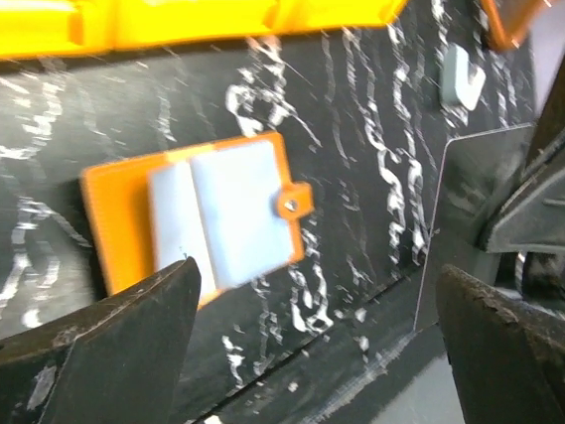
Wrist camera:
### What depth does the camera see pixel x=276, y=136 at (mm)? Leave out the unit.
334

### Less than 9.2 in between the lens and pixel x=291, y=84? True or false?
false

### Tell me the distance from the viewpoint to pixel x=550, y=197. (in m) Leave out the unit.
0.180

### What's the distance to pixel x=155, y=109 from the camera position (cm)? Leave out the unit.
28.0

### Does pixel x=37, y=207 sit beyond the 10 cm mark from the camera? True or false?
true

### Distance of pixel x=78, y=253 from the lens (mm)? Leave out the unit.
257

